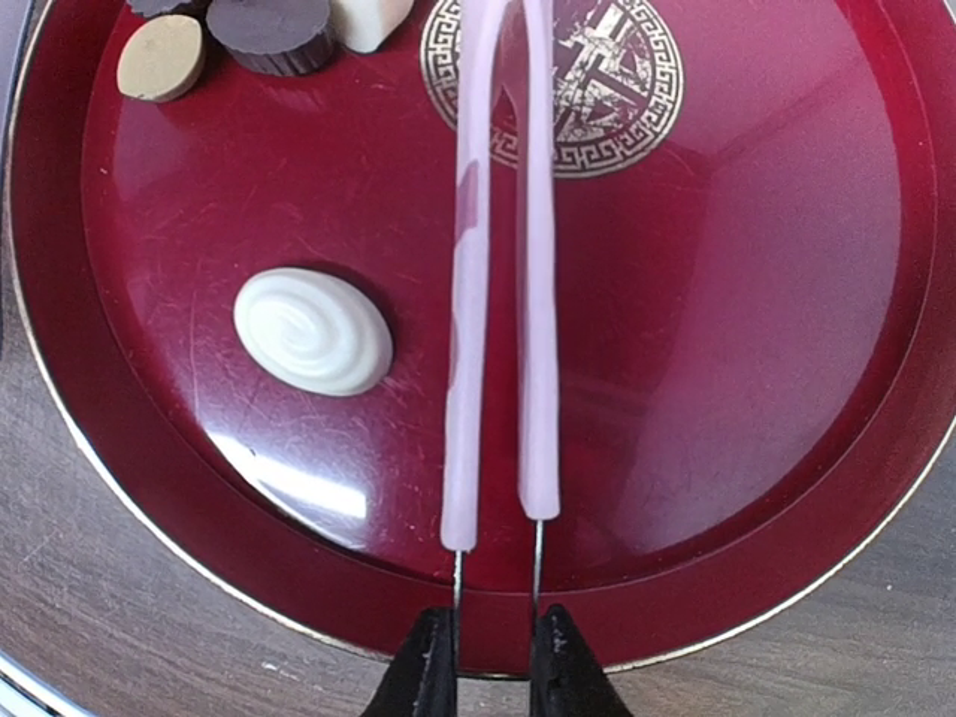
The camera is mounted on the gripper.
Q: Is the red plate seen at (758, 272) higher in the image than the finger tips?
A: yes
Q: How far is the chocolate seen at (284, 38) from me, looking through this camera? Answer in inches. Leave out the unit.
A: 3.8
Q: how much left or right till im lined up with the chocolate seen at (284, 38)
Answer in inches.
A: 1.9 left
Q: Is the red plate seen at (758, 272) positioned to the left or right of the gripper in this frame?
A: right
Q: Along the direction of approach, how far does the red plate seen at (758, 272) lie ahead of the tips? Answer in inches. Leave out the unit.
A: 2.3
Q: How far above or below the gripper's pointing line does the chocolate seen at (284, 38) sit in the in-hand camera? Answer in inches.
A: 4.6 up
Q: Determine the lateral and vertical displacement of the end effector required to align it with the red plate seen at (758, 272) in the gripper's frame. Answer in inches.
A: 2.8 right / 2.3 up
